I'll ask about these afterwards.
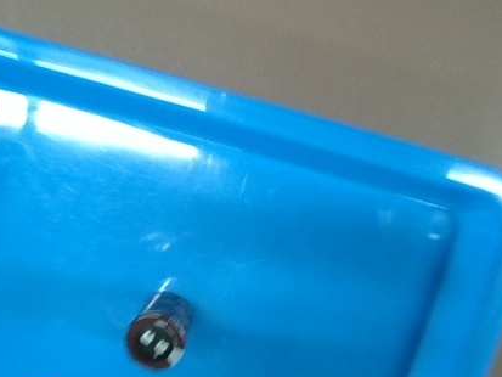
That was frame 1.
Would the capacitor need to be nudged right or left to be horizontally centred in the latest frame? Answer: Right
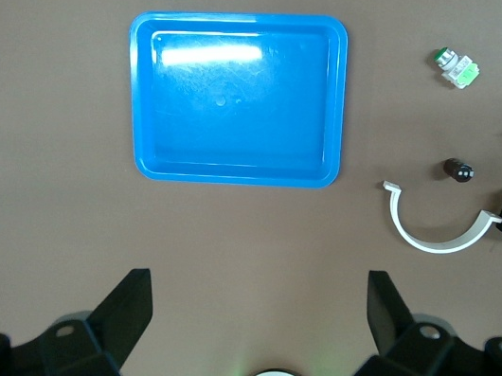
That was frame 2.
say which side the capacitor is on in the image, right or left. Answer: Right
